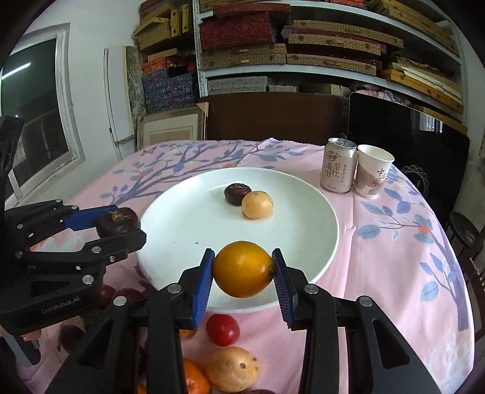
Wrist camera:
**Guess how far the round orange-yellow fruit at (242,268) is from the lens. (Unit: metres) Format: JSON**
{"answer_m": 0.105}

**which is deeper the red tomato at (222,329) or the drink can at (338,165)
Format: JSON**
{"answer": "drink can"}

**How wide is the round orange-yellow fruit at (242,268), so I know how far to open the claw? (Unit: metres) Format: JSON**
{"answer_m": 0.037}

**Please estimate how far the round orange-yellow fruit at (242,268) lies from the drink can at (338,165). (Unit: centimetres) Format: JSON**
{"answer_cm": 26.6}

